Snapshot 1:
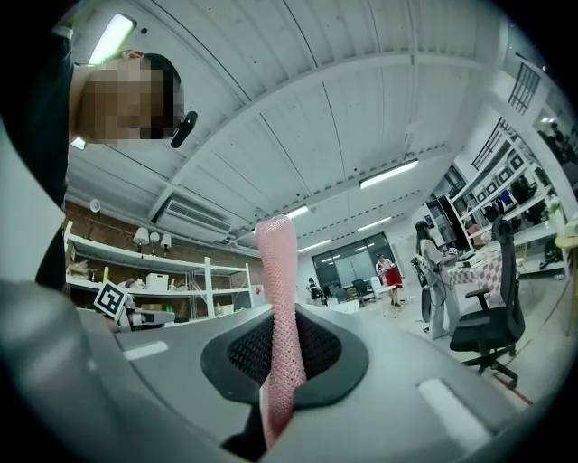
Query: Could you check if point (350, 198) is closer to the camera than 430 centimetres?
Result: Yes.
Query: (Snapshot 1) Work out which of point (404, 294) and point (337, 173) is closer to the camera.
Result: Point (337, 173).
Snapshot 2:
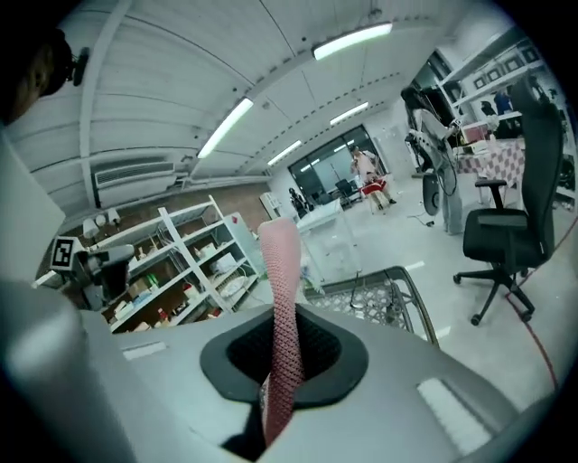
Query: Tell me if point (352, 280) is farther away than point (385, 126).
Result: No.
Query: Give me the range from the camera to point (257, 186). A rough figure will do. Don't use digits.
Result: Five hundred twenty-one centimetres.
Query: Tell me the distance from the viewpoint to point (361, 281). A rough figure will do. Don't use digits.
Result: Fifty-one centimetres.
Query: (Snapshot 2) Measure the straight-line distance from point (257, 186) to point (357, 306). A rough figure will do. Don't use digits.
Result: Five hundred forty-eight centimetres.
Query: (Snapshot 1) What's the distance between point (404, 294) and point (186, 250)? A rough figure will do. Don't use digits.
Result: Five hundred ninety-six centimetres.
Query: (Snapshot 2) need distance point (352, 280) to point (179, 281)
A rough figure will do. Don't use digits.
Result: Two hundred sixty-five centimetres.
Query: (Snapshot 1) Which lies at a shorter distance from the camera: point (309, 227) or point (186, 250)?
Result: Point (186, 250).
